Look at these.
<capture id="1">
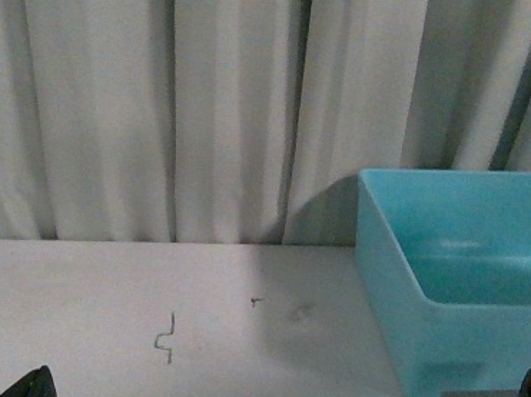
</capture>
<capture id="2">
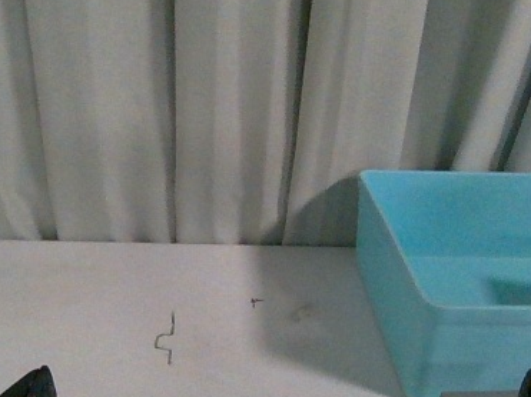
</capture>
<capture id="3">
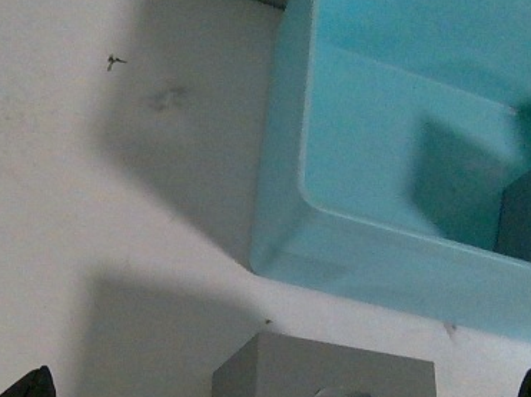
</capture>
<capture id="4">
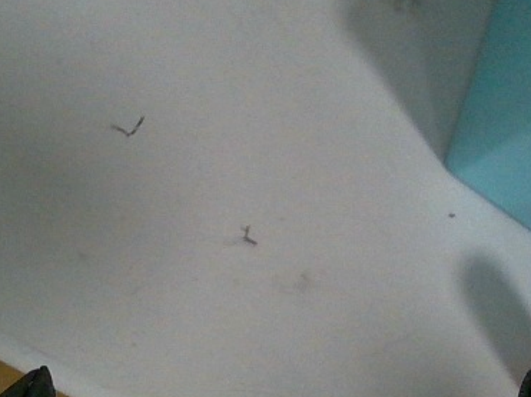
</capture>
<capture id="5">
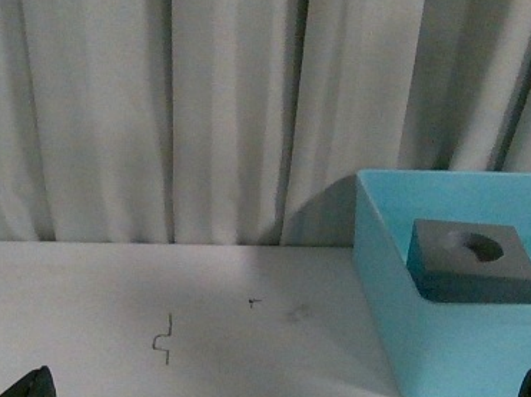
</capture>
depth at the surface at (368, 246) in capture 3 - 0.290 m.
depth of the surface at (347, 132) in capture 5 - 0.588 m.
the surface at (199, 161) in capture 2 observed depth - 0.594 m.
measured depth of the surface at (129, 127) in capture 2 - 0.575 m.
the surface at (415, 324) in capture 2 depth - 0.423 m.
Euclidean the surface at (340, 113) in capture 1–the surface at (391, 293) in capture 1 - 0.185 m.
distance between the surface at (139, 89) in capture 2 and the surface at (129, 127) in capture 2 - 0.042 m.
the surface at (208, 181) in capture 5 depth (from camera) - 0.610 m.
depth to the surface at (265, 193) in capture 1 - 0.624 m.
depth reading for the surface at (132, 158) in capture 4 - 0.316 m.
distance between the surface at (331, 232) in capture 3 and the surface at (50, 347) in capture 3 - 0.160 m.
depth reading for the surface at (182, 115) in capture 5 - 0.566 m.
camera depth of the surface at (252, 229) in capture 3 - 0.370 m.
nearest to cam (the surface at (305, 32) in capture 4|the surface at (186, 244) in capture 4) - The surface at (186, 244) in capture 4.
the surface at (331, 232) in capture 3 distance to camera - 0.280 m.
